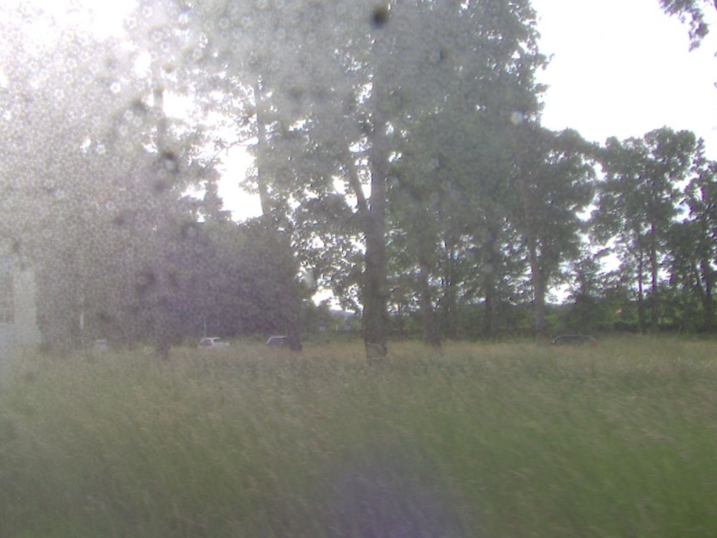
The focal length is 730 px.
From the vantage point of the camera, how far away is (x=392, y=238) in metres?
22.0

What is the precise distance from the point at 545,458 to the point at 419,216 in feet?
55.2

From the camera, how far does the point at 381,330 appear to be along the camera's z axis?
63.1 ft

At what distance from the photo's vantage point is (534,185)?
153ft

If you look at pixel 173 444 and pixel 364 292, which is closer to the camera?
pixel 173 444

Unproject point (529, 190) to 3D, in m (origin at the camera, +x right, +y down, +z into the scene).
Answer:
(10.97, -4.80, 50.58)

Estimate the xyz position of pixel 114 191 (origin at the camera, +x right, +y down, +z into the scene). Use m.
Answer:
(-9.35, -2.91, 27.29)

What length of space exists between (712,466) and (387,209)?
58.4 ft

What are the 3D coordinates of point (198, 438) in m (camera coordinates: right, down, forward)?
(-1.02, 1.04, 4.49)

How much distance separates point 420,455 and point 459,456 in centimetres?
23

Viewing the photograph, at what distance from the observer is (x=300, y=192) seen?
66.6 feet

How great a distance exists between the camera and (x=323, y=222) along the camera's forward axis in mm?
20790

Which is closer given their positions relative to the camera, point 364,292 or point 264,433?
point 264,433

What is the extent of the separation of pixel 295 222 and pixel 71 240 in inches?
311

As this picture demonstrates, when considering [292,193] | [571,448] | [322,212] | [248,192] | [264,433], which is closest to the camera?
[571,448]

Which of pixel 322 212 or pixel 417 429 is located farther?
pixel 322 212

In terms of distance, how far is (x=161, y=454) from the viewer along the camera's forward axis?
472 cm

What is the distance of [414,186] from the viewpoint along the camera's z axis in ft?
65.2

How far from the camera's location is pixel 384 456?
456 centimetres

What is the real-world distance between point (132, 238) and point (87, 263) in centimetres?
210

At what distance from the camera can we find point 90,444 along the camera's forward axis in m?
4.95

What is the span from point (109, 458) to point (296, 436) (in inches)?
57.5

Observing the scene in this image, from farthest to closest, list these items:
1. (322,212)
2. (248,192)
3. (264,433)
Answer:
(248,192) > (322,212) > (264,433)
